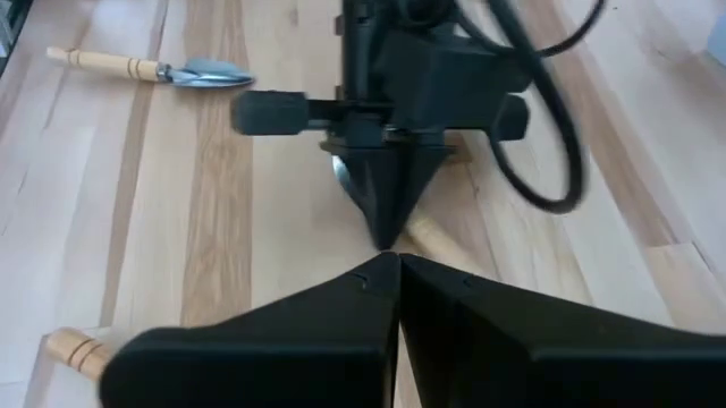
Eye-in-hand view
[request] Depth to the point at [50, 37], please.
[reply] 35.9 centimetres
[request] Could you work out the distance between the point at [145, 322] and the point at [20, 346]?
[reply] 7.7 centimetres
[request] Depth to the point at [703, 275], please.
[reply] 23.9 centimetres
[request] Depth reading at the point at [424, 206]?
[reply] 26.7 centimetres
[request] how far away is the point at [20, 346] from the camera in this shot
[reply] 23.1 centimetres
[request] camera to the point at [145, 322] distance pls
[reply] 23.5 centimetres
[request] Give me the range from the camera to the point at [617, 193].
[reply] 26.8 centimetres
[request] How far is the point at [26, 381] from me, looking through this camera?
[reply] 22.2 centimetres
